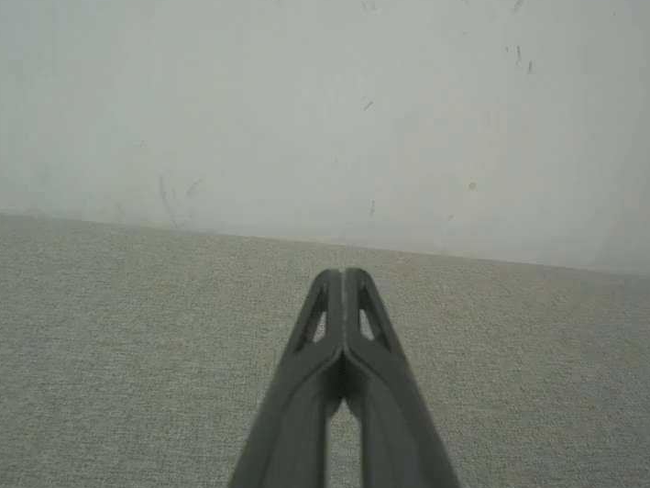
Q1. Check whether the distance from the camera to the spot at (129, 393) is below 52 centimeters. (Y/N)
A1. Y

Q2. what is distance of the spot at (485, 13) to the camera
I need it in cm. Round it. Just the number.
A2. 48

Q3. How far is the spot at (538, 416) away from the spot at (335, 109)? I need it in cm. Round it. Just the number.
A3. 40

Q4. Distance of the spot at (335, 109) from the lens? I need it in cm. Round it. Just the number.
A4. 54

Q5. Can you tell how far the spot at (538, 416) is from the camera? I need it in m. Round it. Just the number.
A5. 0.27

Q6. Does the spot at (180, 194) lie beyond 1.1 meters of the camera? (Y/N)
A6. N

